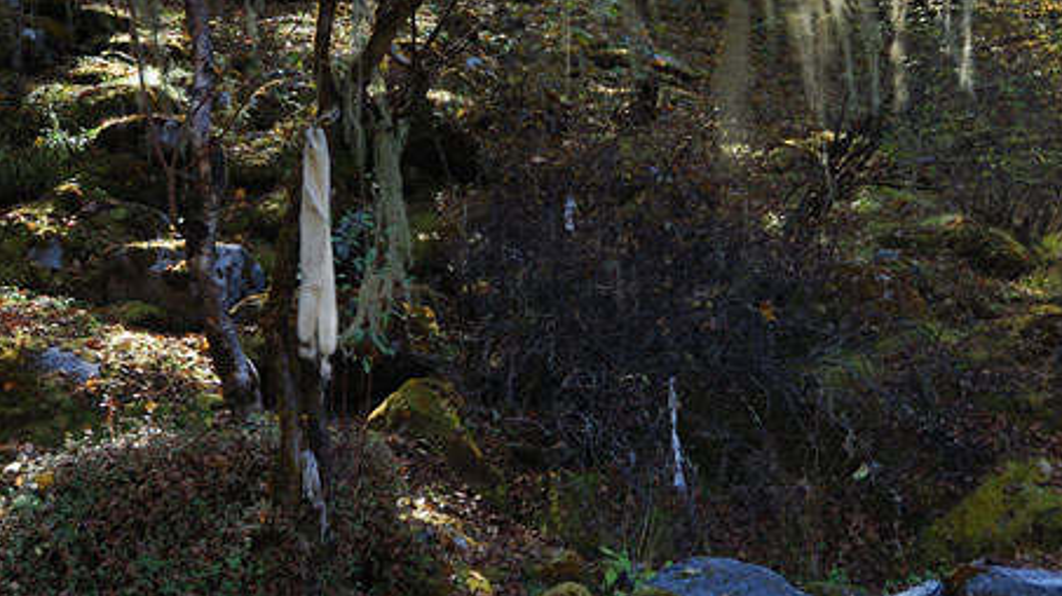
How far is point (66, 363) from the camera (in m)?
5.988
